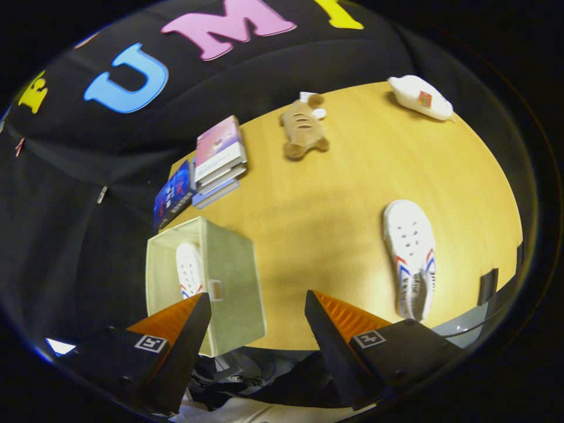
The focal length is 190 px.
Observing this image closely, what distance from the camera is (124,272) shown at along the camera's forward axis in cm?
72.8

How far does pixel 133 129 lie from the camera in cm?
57.9

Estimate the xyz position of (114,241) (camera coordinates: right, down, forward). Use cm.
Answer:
(-89.2, 17.5, 73.3)

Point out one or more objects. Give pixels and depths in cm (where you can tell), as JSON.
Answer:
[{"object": "wooden table", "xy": [324, 223], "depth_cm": 39.1}, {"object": "pale green fabric storage box", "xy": [230, 276], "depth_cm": 30.8}, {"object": "white packet", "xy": [420, 98]}, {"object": "brown plush toy", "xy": [304, 127], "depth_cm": 44.0}, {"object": "dark blue book", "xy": [172, 197], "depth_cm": 58.6}]

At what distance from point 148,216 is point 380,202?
3.826 feet

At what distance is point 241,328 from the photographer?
271 millimetres

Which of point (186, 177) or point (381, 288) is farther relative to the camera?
point (186, 177)

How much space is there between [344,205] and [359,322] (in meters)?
0.319

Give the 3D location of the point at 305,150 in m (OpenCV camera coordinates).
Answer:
(0.059, -0.171, 0.447)

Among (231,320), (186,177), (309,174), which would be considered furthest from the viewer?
(186,177)

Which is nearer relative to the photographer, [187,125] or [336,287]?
[336,287]

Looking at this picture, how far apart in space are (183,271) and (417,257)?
1.506 ft

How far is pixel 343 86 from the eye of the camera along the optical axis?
0.540 m

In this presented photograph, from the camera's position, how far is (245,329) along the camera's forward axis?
0.924ft

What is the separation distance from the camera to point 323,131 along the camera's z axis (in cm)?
44.0

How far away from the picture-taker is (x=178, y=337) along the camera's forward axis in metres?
0.068

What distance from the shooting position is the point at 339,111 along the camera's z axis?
0.488m

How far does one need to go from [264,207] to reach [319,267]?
0.217 meters
